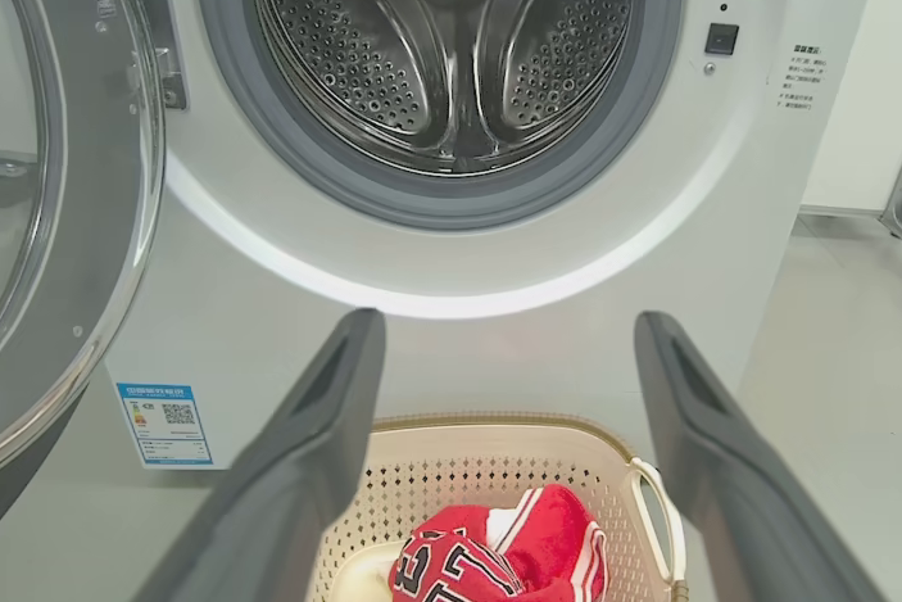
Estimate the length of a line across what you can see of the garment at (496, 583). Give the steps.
Physical size ≈ 16.8 cm
Opposite edges: (392, 593), (606, 573)
Apparent size = √((606 − 392)² + (593 − 573)²) = 215 px
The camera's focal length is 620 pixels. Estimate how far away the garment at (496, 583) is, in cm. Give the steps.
Depth = focal length × physical size ÷ apparent size = 620 × 16.8 ÷ 215 = 48.4 cm
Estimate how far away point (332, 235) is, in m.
0.510
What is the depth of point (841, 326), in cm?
100.5
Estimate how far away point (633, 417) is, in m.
0.618
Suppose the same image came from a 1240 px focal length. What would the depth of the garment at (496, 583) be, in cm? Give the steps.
Depth = focal length × physical size ÷ apparent size = 1240 × 16.8 ÷ 215 = 96.9 cm
